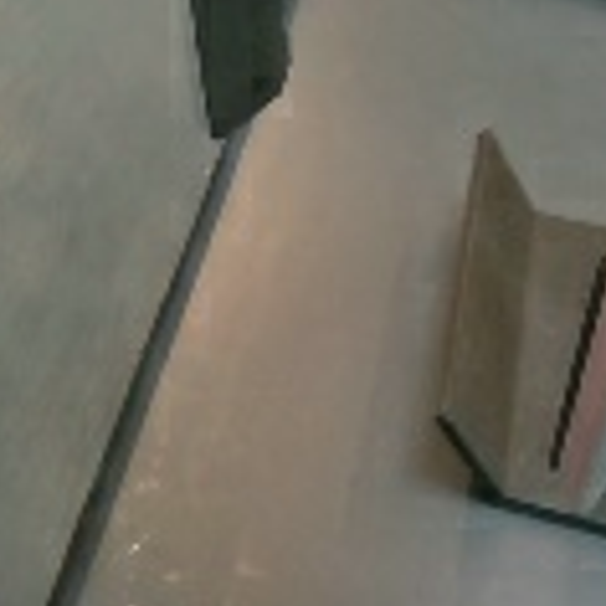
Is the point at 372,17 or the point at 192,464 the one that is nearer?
the point at 192,464

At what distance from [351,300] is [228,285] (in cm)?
5.5

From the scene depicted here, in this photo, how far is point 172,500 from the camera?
0.997 ft

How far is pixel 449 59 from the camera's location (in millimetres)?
438

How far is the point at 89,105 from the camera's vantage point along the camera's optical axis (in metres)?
0.34

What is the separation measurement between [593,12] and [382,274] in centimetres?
19.8

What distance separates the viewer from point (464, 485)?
30.2cm

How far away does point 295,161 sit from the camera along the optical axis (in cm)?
39.9

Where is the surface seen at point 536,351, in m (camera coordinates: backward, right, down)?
(-0.325, 0.096, 0.015)

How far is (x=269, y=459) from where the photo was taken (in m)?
0.31

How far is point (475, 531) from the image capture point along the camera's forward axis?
29.1 centimetres

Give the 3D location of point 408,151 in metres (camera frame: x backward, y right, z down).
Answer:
(-0.401, 0.052, -0.056)

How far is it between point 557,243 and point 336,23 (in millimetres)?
168

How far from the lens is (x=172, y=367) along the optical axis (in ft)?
1.10

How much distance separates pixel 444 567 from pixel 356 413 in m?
0.06

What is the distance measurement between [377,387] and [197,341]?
0.08 meters

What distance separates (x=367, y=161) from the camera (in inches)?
15.66

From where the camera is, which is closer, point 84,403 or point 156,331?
point 84,403

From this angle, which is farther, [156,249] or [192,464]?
[156,249]

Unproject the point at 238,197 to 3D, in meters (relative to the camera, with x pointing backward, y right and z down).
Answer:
(-0.388, -0.030, -0.037)

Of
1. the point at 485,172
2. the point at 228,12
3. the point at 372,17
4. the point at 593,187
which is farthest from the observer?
the point at 372,17

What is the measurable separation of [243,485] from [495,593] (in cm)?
9.9

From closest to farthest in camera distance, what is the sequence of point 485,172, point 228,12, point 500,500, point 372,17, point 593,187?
point 228,12, point 500,500, point 485,172, point 593,187, point 372,17
